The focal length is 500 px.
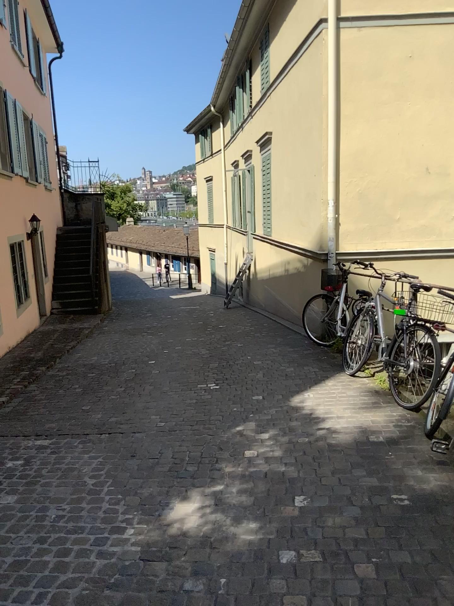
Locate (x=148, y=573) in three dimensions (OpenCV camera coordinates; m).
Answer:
(-0.35, 1.19, 2.21)

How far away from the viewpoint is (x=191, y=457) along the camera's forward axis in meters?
3.42

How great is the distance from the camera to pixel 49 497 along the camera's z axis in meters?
2.96

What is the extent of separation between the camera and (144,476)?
317 cm

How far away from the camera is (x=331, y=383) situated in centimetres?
498

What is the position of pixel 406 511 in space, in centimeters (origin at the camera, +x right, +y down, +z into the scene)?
(92, 108, 258)

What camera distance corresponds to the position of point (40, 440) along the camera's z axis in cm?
392

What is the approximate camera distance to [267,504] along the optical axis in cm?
274

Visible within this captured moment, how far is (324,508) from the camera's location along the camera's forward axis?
2650 mm

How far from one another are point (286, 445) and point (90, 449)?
142 cm

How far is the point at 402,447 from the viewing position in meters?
3.35

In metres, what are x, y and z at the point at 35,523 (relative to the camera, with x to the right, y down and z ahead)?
(-1.02, 1.18, 2.68)

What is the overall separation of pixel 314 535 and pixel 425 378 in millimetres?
2420

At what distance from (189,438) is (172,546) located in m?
1.39

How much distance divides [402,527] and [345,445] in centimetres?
101

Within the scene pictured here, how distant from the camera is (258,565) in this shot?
2217mm
